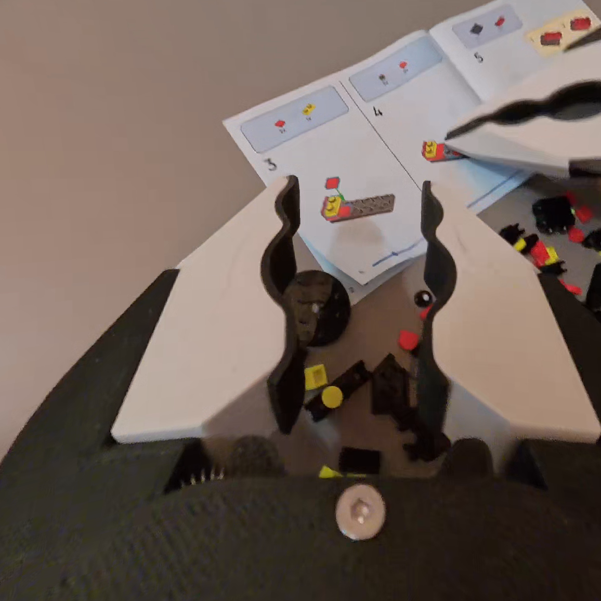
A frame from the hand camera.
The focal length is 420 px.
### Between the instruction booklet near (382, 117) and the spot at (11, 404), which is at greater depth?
instruction booklet near (382, 117)

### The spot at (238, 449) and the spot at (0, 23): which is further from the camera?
spot at (0, 23)

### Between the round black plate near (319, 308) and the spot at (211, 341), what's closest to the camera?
spot at (211, 341)

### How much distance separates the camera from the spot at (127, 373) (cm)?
8.0

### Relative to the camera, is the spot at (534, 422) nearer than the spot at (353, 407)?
Yes

